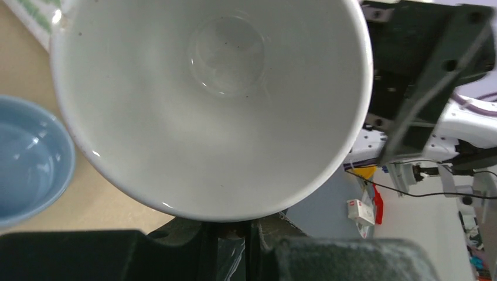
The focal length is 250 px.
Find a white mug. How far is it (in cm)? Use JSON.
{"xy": [213, 89], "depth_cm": 13.2}
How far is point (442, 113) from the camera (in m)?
0.18
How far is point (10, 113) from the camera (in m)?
0.20
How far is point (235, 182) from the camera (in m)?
0.10
